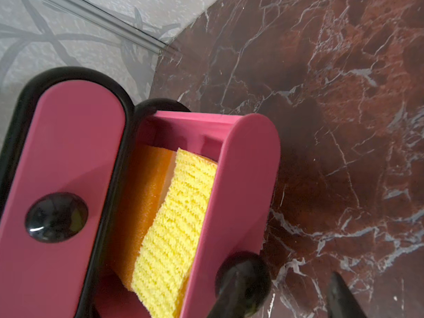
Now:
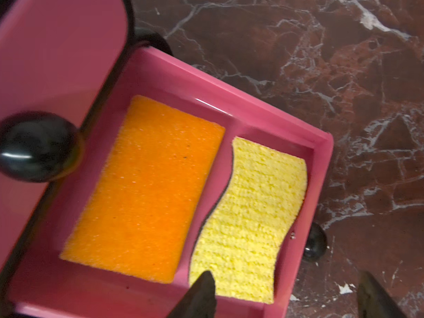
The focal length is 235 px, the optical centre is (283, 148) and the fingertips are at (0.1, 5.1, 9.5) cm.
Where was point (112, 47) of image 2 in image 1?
[113, 127]
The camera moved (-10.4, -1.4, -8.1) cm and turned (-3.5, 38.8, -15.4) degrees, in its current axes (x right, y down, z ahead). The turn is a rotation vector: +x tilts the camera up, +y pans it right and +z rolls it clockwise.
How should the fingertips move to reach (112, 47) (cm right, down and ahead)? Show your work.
Same point in image 1: (113, 127)
Lens distortion: small
With the camera's turn undone = (113, 127) rotated by (3.5, -38.8, 15.4) degrees = (-523, -132)
Parallax in x = -523 - 112 = -635 px
Pixels from centre = -523 - 283 = -806 px
Depth = (focal length * move right - pixels from centre * move ahead) / parallax = (235 * (-10.4) - (-806) * (-8.1)) / (-635) = (-2444 - 6528.6) / (-635) = -8972.6 / (-635) = 14.1 cm
Right of the camera ~ -10.3 cm
Down from the camera ~ -5.7 cm
Offset = (right, down, depth) - fingertips = (-10.3, -5.7, 14.1) - (0.1, 5.1, 9.5) = (-10.4, -10.8, 4.6) cm
If I closed now, would that point be between the fingertips? no
